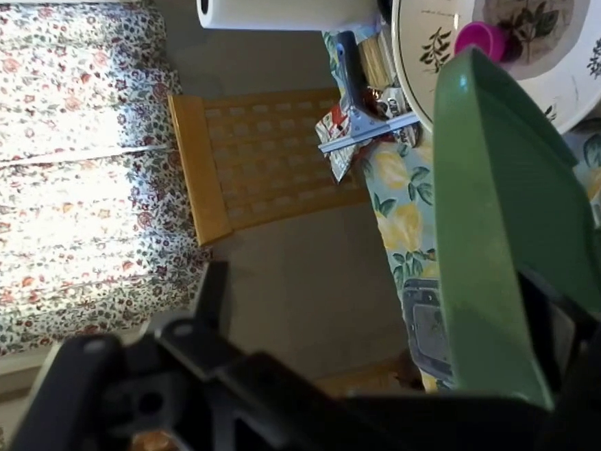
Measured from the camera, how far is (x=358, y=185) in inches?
56.08

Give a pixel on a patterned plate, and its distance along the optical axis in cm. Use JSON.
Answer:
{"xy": [578, 74], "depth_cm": 53.1}

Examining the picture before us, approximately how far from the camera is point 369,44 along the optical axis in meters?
0.80

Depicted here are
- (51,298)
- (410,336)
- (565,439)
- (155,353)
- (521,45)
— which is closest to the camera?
(565,439)

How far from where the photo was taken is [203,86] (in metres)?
1.71

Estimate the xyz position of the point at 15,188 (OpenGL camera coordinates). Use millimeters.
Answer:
(-805, 104, -1375)

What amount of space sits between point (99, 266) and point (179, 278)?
0.762 feet

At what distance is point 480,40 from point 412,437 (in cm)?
63.7

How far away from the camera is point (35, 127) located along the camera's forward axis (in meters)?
1.44

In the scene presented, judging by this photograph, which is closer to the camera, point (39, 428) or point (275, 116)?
point (39, 428)

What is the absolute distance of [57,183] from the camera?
142.5 cm

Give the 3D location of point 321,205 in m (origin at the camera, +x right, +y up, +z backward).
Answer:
(0.055, 0.054, -1.391)

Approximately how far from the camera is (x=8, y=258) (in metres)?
1.32

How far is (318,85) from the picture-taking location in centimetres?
191.1

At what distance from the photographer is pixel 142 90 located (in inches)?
62.98

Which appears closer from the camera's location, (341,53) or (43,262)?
(341,53)

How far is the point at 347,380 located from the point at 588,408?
1.33 metres

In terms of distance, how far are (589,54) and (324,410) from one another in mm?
564
